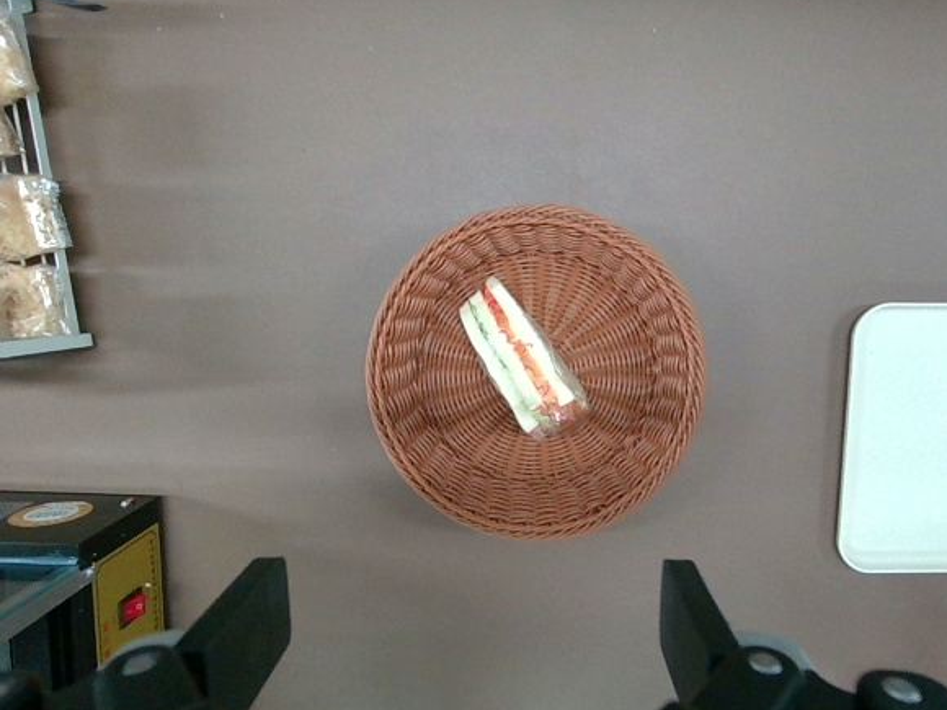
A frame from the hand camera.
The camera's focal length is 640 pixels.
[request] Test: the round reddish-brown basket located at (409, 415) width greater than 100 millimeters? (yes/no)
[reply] Yes
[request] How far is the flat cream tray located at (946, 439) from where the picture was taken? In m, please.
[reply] 0.609 meters
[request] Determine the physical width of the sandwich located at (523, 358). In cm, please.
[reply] 5.3 centimeters
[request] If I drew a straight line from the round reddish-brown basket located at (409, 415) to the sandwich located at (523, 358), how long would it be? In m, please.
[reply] 0.143 meters
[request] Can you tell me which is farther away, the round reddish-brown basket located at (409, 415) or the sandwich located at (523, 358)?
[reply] The round reddish-brown basket
